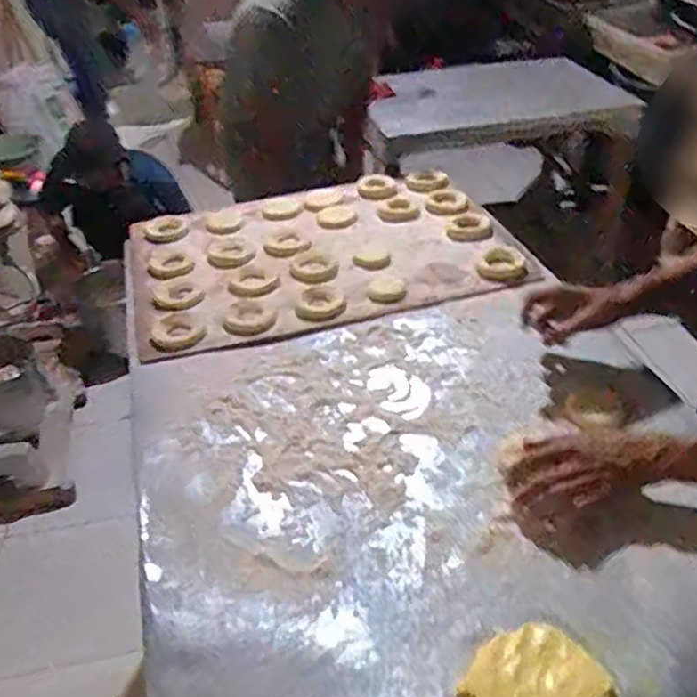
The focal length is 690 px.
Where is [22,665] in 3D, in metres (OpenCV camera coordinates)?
(-0.787, 0.764, 1.707)

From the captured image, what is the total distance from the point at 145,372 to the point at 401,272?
16.22 inches

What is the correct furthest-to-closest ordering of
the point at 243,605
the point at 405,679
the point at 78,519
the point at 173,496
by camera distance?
the point at 78,519 > the point at 173,496 > the point at 243,605 > the point at 405,679

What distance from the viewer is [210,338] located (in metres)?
0.98

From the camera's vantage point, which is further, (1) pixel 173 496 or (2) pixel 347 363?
(2) pixel 347 363

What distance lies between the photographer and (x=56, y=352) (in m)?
2.35

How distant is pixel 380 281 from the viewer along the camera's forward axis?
3.474ft

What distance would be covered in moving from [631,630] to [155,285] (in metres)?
0.81

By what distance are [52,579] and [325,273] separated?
1.36 m

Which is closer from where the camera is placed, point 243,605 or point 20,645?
point 243,605

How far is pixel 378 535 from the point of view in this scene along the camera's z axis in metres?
0.70

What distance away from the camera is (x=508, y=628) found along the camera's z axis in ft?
2.00

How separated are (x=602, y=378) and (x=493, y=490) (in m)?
0.23

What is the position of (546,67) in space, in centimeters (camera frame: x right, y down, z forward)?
(68.3, -97.3, 235.3)

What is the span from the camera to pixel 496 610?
2.041ft

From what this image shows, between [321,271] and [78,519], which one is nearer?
[321,271]

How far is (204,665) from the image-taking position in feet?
1.98

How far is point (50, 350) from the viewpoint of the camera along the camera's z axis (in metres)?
2.34

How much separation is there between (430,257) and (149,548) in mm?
628

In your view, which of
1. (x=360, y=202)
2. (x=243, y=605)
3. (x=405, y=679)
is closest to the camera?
(x=405, y=679)

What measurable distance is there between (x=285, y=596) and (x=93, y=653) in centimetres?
125.8

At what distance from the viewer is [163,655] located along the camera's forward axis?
0.61 meters

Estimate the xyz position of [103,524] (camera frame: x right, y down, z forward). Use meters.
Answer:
(-0.708, 0.509, 2.032)
